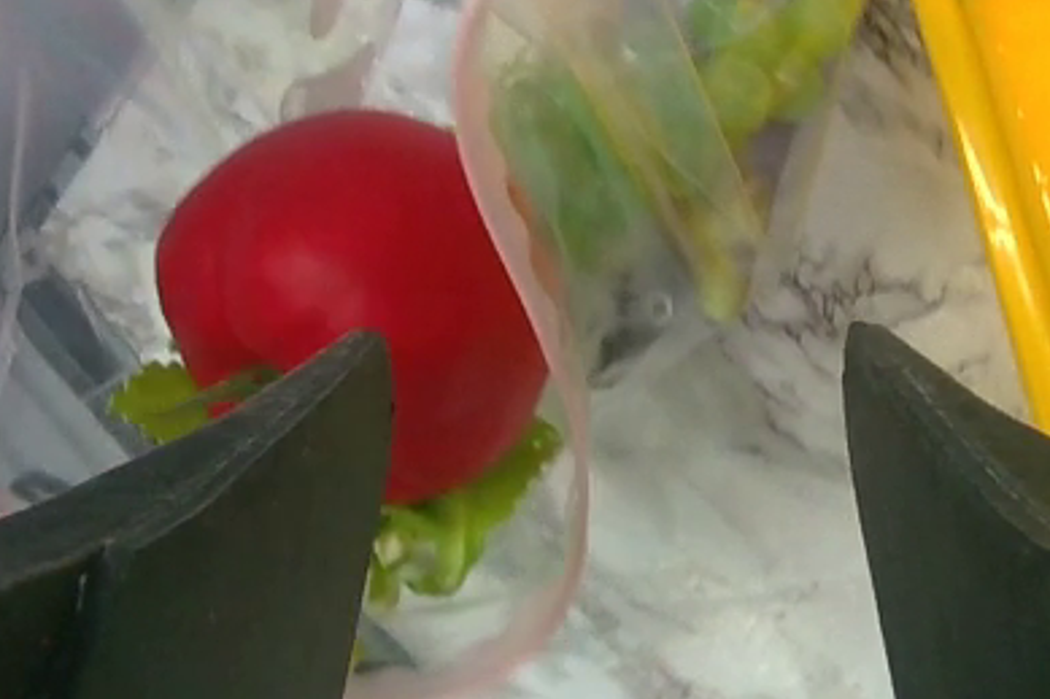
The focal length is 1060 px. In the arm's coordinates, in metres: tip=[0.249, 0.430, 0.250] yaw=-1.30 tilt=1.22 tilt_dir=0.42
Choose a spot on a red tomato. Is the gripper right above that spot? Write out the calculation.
Red tomato: at (336, 228)
Where the gripper would land: (895, 476)
Error right in the image ≈ -0.055 m
Error up in the image ≈ 0.027 m
Image right, in the arm's axes = (cos(yaw), sin(yaw)) = (cos(-1.30), sin(-1.30)) = (0.267, -0.964)
Image up, in the arm's axes = (-sin(yaw), cos(yaw)) = (0.964, 0.267)
Move = error right · image right + error up · image up = -0.055 · (0.267, -0.964) + 0.027 · (0.964, 0.267) = (0.011, 0.060) m
Goal = tip + move = (0.249, 0.430) + (0.011, 0.060) = (0.260, 0.490) m
Length of the move = √(0.011² + 0.060²) = 0.061 m
Lined up (within 0.02 m)? 0.061 ≥ 0.02, so no
